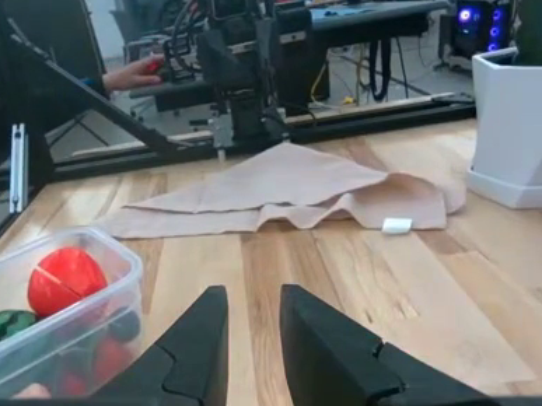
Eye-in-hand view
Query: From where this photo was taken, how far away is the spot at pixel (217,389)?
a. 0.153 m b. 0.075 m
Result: b.
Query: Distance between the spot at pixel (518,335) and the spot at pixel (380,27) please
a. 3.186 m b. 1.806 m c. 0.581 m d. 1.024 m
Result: d.
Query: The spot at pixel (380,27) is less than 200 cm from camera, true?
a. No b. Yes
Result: b.
